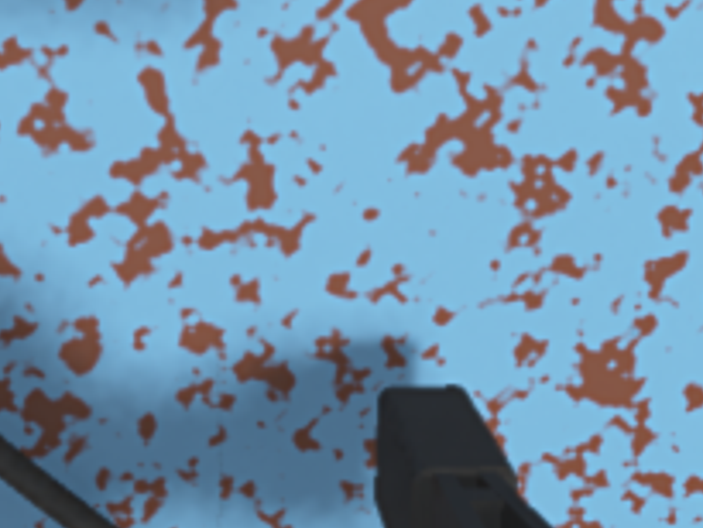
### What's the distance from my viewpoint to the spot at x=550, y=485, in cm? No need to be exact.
15 cm

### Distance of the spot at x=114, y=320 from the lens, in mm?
127 mm

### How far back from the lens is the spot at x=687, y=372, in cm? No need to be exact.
15 cm

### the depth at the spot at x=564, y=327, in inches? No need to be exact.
5 in

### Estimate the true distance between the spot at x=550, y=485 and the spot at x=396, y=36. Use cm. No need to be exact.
7 cm

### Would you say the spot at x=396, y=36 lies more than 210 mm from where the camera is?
no

